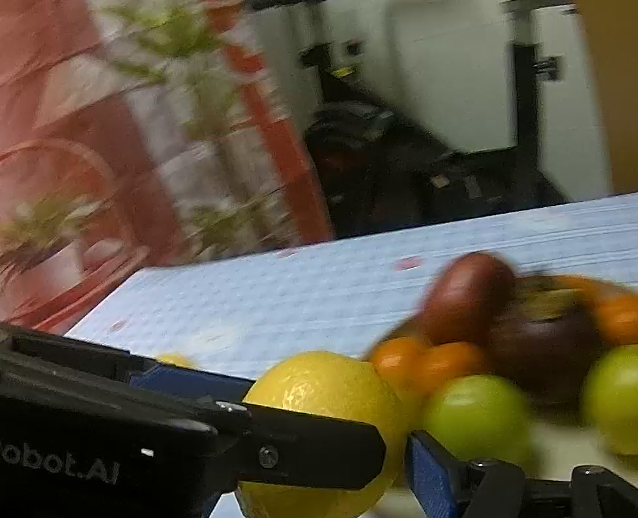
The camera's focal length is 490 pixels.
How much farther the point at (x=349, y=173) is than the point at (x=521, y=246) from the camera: 37.9 in.
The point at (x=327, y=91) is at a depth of 51.1 in.
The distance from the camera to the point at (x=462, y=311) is 9.6 in.
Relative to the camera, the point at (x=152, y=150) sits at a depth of 41.9 in.
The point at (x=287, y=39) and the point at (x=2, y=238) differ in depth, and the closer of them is the point at (x=2, y=238).
